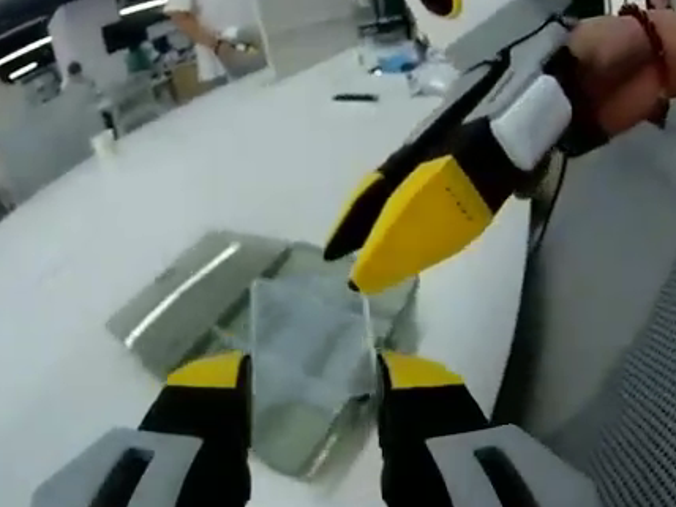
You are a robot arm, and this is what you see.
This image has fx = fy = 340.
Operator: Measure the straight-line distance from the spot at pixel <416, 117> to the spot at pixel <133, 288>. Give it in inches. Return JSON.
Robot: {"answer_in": 22.1}
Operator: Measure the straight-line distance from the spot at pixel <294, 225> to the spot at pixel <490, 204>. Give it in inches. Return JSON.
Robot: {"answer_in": 12.2}
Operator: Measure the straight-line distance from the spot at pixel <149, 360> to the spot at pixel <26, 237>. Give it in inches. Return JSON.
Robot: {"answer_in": 24.0}
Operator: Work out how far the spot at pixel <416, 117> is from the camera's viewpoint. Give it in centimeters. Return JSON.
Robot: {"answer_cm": 60.1}
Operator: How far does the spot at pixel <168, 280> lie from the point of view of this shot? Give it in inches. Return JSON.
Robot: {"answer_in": 12.1}
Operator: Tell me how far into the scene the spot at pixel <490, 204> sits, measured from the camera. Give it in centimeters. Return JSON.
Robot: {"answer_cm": 9.8}
